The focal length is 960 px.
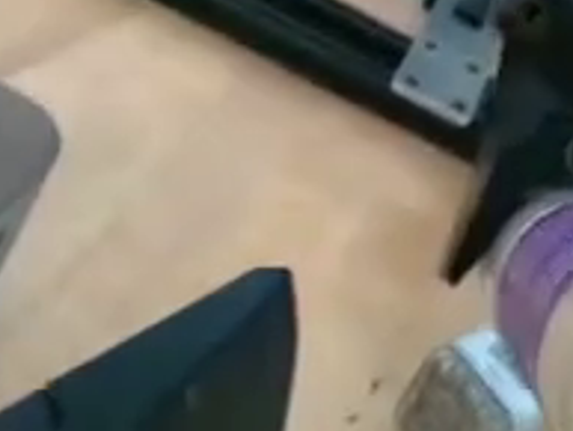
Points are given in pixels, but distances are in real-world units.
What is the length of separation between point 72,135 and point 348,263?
135mm

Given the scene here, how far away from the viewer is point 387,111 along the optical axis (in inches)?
21.41

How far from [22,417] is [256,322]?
0.083 feet

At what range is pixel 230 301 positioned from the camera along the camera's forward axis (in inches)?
3.86

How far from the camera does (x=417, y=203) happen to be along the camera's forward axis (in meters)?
0.500

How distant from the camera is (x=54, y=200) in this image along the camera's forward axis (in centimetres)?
41.9

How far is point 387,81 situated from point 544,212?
335mm

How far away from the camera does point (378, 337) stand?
41.9 centimetres

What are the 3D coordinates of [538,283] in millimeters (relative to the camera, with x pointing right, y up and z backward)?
(50, -14, -187)

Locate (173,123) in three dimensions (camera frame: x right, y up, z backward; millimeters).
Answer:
(-52, 45, -482)

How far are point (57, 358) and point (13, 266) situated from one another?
0.045 meters

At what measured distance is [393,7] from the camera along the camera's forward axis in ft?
2.125

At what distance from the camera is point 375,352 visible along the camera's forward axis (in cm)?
41.2

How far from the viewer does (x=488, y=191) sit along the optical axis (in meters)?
0.239

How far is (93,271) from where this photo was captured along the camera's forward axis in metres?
0.396

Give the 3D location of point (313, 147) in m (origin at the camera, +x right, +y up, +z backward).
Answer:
(0.016, 0.036, -0.505)
